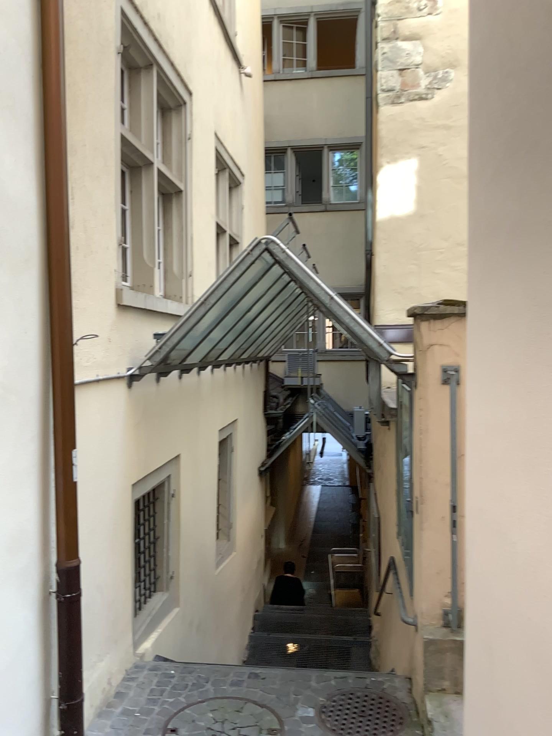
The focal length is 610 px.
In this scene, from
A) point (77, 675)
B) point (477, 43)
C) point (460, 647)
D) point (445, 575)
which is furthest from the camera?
point (445, 575)

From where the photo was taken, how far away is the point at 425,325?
3.40 m

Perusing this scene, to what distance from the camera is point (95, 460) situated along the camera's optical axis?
3.49 meters

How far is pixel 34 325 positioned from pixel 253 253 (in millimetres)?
1689

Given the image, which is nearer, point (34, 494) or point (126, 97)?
point (34, 494)

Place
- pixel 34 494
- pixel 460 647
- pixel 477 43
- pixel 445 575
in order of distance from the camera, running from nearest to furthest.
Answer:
pixel 477 43
pixel 34 494
pixel 460 647
pixel 445 575

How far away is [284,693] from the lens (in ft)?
12.1

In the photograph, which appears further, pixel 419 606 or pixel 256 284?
pixel 256 284

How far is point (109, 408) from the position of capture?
3.69 meters

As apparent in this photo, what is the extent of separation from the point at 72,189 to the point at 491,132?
84.8 inches

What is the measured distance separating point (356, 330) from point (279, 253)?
0.70 m

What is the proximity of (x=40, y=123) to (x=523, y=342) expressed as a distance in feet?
7.05

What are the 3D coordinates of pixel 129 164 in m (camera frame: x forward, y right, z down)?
(4.16, -1.00, -1.37)

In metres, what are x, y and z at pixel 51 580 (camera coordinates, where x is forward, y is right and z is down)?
(2.69, -0.99, 0.95)

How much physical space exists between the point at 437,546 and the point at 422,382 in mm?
926

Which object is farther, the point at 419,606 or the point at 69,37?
the point at 419,606

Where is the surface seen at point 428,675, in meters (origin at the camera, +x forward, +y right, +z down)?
(3.43, 0.85, 1.74)

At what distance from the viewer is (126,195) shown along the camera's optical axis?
4.06m

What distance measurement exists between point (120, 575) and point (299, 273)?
7.21 feet

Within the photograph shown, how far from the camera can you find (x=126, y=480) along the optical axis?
393 centimetres

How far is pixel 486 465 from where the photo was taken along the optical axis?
1771 millimetres

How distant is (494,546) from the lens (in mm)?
1658

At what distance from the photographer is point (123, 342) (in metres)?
3.91
